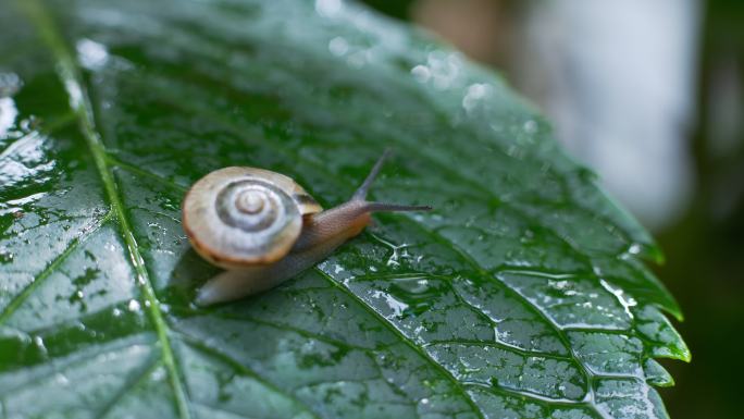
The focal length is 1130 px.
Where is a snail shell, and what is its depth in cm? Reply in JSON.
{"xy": [245, 216], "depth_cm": 12.2}
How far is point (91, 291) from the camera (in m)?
0.11
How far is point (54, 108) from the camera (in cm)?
14.3
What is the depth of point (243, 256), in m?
0.12
